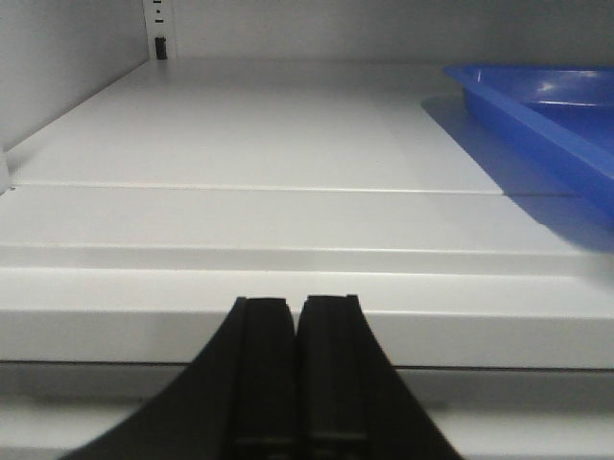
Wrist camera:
Prompt: How much distance separates the camera from the point at x=534, y=106, in centimeters? Number only.
Response: 36.5

Prompt: Depth estimate for the point at x=102, y=350, please. Measure in centimeters. Number only.
Response: 16.5

Prompt: What's the depth to the point at x=413, y=418, in centimeters? Number only.
Response: 7.3

